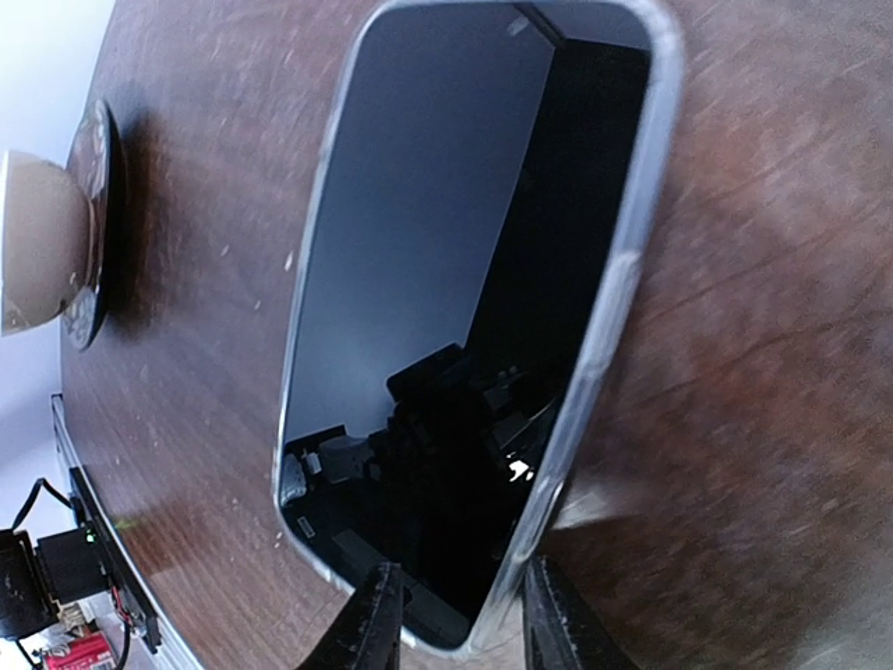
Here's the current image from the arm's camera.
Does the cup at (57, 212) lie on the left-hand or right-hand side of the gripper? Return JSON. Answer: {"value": "left"}
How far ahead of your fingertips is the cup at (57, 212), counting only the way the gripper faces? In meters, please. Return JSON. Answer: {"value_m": 0.140}
